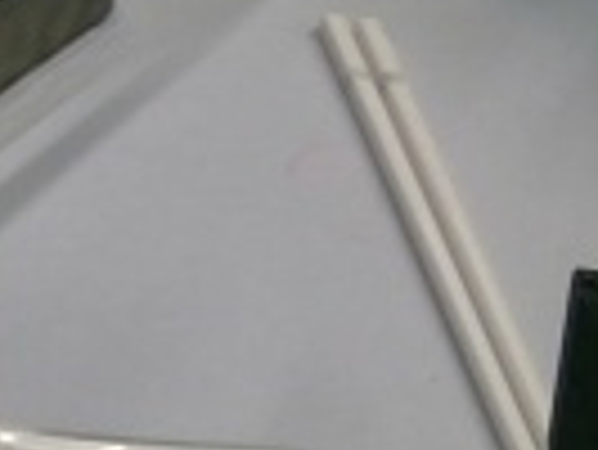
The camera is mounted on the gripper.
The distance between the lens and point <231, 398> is 0.202 metres.
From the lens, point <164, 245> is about 0.229 metres away.
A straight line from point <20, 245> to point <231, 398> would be 0.061 metres long.
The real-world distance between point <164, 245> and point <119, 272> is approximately 0.014 metres.
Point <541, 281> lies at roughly 0.250 metres from the camera.
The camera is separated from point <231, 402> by 0.201 metres.
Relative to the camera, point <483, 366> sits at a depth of 0.222 metres.
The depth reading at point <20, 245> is 0.219 metres.
